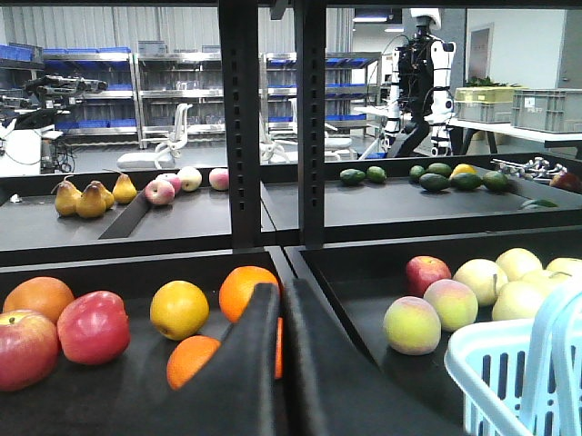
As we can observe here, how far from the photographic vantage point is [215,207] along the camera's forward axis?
1353 millimetres

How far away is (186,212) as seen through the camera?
1.31 m

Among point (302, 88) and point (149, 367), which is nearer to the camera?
point (149, 367)

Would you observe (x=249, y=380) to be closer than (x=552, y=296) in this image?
Yes

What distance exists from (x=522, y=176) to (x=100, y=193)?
137.8 cm

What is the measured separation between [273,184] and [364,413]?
1.54 m

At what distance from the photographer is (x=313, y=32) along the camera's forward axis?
75.0 centimetres

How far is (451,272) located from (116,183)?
100.5cm

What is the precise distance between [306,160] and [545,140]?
2017 mm

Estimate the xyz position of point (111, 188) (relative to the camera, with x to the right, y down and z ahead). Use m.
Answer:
(-0.559, -0.037, 1.482)

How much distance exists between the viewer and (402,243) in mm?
848

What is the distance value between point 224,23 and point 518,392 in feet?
2.08

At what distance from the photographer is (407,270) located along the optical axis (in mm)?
773

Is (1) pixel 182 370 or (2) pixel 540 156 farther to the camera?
(2) pixel 540 156

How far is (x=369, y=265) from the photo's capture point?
849 mm

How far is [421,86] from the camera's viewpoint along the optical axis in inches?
100.53

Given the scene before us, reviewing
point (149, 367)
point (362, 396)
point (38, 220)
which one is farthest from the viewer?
point (38, 220)

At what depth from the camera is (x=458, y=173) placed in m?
1.52

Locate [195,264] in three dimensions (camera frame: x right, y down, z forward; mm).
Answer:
(-153, 116, 803)

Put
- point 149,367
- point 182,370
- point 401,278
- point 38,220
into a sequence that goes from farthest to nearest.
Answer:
1. point 38,220
2. point 401,278
3. point 149,367
4. point 182,370

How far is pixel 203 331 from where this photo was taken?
68.4 cm

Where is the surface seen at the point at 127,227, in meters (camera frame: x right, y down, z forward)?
(-0.386, 0.070, 1.131)

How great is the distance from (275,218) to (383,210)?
408 mm
